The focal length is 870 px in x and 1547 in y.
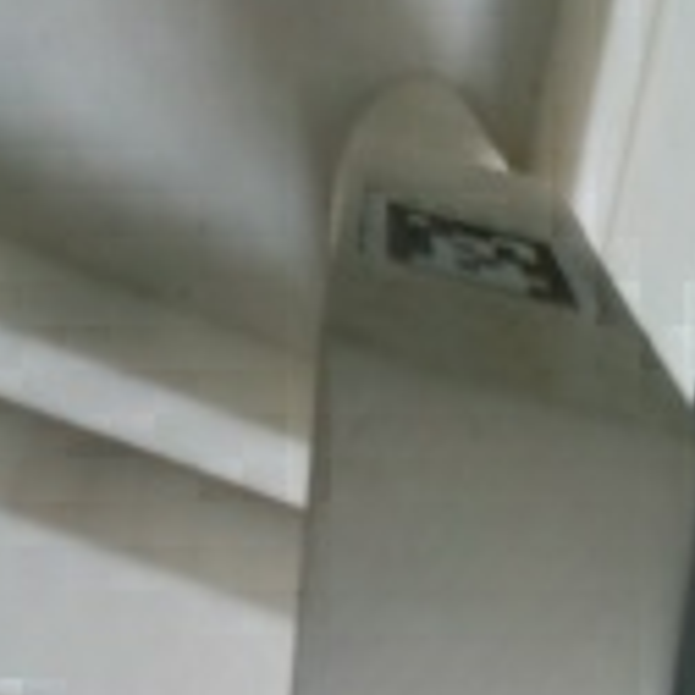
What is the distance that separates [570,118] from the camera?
5.81 inches

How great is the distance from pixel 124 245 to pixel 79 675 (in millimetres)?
44

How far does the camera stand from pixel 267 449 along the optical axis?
5.87 inches

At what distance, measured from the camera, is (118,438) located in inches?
5.83

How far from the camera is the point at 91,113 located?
0.156m

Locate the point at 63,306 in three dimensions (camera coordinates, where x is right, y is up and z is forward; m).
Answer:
(-0.049, 0.004, 0.151)

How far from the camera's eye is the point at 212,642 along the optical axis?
0.149 m

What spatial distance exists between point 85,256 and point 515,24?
0.082 meters

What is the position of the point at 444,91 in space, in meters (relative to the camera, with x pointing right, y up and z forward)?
(0.018, 0.026, 0.159)

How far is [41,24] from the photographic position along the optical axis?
0.153m

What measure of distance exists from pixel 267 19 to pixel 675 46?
69mm

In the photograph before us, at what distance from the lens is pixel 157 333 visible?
0.155 m

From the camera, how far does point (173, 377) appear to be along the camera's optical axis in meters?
0.149

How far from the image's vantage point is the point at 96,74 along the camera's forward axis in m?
0.155

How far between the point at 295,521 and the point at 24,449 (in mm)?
47

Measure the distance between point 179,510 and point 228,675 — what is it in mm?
18

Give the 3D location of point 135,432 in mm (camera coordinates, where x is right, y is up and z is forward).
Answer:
(-36, -8, 147)

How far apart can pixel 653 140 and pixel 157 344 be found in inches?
3.38
